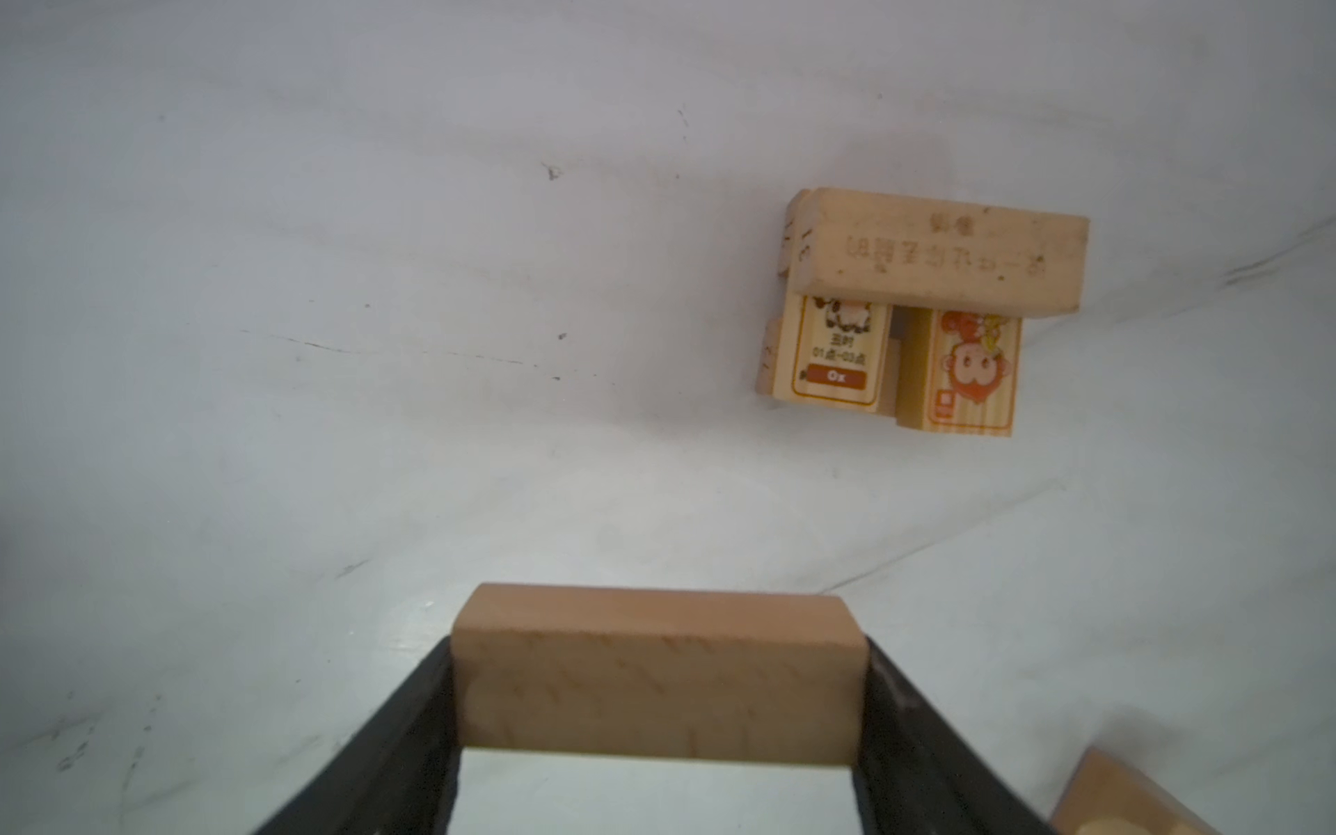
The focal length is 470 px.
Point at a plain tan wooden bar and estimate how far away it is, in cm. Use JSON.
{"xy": [586, 671], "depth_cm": 8.4}
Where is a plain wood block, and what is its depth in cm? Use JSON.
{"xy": [879, 248], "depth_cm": 12.4}
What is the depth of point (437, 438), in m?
0.165
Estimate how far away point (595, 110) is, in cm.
16.2
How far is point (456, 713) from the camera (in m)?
0.087
